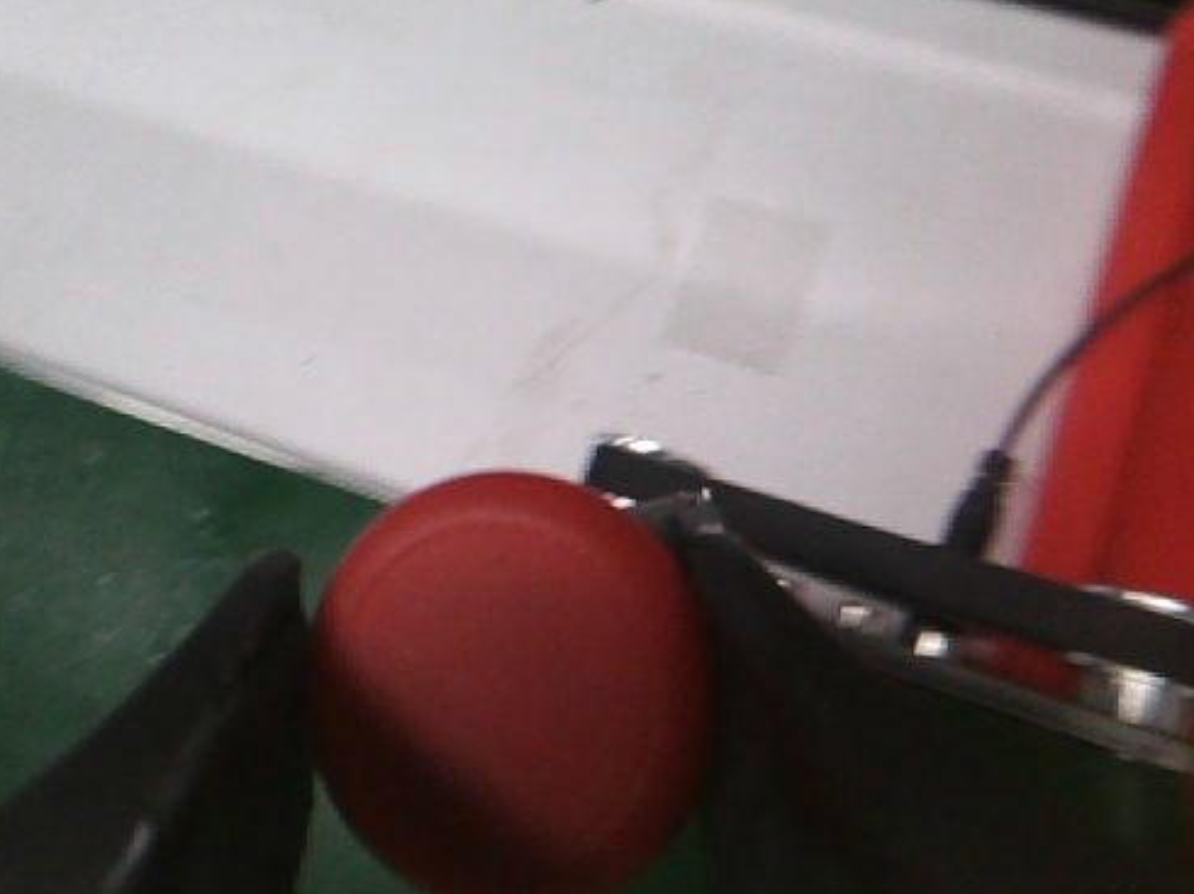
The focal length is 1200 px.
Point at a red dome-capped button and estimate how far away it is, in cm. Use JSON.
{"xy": [510, 656], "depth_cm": 10.0}
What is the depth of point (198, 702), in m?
0.084
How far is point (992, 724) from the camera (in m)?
0.194
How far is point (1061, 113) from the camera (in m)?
0.290
